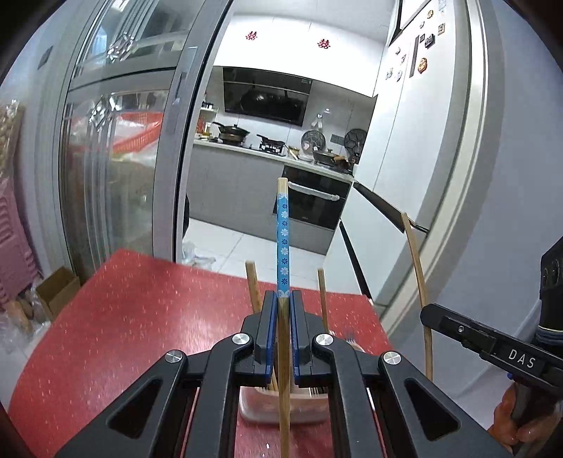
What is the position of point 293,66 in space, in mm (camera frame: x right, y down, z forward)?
(82, -1570, 1499)

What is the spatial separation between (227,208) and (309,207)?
0.78 metres

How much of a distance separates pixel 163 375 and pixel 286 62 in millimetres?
2195

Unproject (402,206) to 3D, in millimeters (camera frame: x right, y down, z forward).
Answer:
(376, -107, 613)

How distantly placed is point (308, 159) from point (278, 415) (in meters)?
2.18

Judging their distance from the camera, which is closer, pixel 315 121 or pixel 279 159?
pixel 279 159

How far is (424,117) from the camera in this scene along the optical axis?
0.52m

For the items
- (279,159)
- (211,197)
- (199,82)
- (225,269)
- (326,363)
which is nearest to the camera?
(326,363)

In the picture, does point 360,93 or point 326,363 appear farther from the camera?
point 360,93

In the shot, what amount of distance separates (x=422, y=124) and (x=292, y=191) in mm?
1410

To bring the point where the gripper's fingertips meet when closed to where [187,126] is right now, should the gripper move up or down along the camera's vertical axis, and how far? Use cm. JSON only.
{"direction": "up", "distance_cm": 30.1}

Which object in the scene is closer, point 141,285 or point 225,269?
point 141,285

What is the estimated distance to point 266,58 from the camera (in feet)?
4.86

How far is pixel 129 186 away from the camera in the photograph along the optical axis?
56.2 cm

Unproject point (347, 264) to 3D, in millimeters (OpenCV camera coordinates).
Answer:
(309, 115, 1035)

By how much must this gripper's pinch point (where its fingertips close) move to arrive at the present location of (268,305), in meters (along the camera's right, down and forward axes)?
(-0.008, -0.002, -0.024)

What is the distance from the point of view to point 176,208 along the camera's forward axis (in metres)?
0.51

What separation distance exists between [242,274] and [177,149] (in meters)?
1.19

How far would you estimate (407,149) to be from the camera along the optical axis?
0.63 m

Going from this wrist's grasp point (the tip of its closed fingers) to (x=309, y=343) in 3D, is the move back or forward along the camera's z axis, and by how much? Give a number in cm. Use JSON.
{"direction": "back", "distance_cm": 5.0}

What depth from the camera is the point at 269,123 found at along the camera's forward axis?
2103 millimetres

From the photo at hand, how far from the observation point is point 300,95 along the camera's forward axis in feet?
6.14

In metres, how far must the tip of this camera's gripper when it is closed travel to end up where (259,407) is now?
0.20

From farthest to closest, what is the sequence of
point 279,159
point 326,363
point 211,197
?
point 211,197 > point 279,159 > point 326,363

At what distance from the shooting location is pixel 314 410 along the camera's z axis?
0.22 meters

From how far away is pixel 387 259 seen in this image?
640 millimetres

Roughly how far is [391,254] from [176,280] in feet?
2.04
